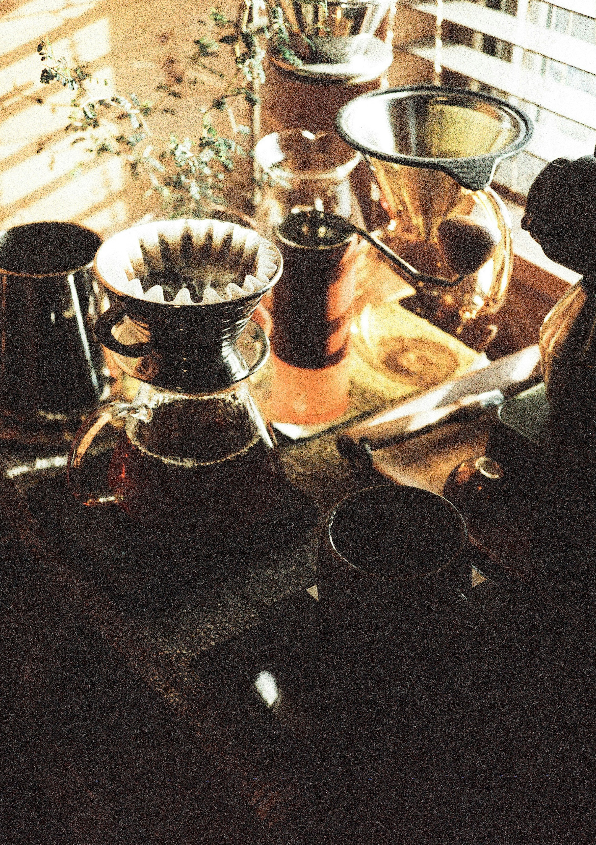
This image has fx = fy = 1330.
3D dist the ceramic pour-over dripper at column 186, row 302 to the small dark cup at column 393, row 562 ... 195 millimeters
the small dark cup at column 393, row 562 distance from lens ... 787 millimeters
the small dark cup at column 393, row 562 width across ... 91 millimeters
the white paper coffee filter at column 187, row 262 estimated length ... 114 millimeters
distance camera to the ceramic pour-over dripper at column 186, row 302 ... 777 millimeters
